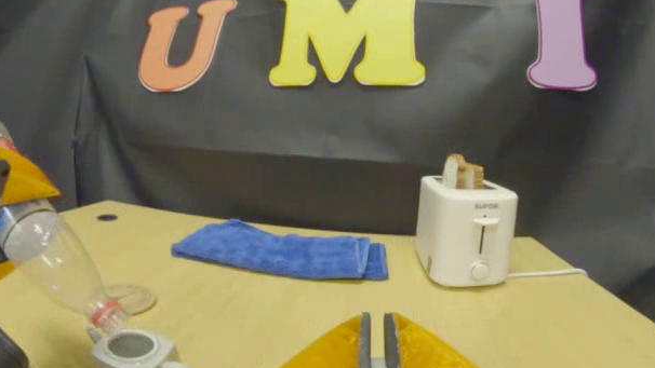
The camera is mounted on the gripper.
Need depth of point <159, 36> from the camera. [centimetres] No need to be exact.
Roughly 84 cm from the viewpoint.
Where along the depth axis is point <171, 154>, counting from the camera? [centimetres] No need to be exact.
I'd say 88 cm.
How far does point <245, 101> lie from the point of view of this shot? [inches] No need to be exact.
I'd say 32 in.
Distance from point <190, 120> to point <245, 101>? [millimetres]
The distance is about 159 mm.
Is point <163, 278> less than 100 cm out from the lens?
Yep
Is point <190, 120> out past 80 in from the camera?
Nope
